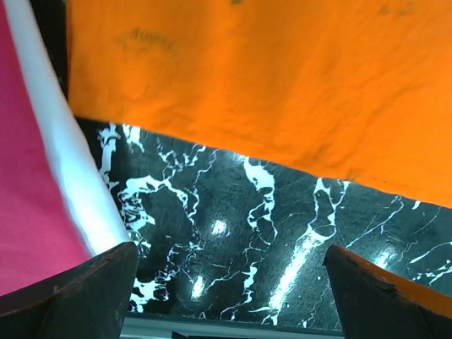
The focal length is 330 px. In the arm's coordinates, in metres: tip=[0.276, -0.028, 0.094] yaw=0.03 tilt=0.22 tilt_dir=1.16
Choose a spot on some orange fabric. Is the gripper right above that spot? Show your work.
Orange fabric: pixel (375, 93)
Going straight down, the gripper lands at: (222, 156)
Gap right in the image: about 0.091 m
Gap up in the image: about 0.041 m
Image right, in the arm's axes = (cos(yaw), sin(yaw)) = (cos(0.03), sin(0.03)) = (1.000, 0.030)
Image up, in the arm's axes = (-sin(yaw), cos(yaw)) = (-0.030, 1.000)
Move = gap right * image right + gap up * image up = 0.091 * (1.000, 0.030) + 0.041 * (-0.030, 1.000) = (0.090, 0.044) m
New position = tip + move = (0.276, -0.028) + (0.090, 0.044) = (0.366, 0.016) m
Distance to move = sqrt(0.090^2 + 0.044^2) = 0.100 m
Lined up (within 0.02 m)? 0.100 >= 0.02, so no
